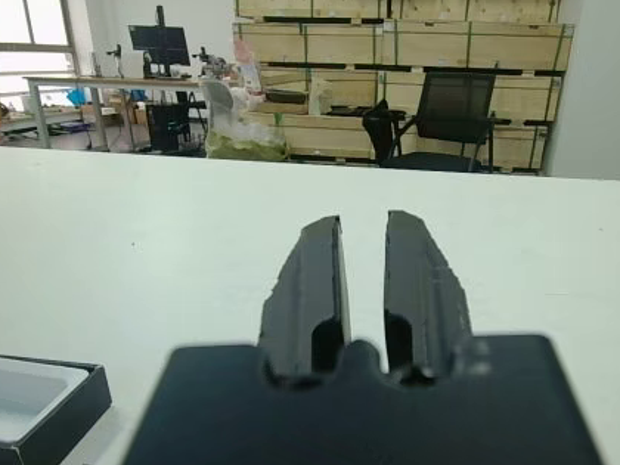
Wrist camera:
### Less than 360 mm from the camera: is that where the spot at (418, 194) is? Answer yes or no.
No.

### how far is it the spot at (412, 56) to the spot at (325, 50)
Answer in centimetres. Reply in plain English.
The straight-line distance between the spot at (412, 56) and the spot at (325, 50) is 58.7 cm.

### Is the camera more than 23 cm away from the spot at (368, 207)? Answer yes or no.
Yes.

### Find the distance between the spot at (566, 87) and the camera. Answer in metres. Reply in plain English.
Along the camera's viewing axis, the spot at (566, 87) is 2.316 m out.

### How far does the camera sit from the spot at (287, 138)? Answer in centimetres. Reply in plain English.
The spot at (287, 138) appears at a camera distance of 284.3 cm.

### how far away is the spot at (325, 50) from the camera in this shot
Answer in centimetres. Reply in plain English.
From where the picture was taken, the spot at (325, 50) is about 288.8 cm away.

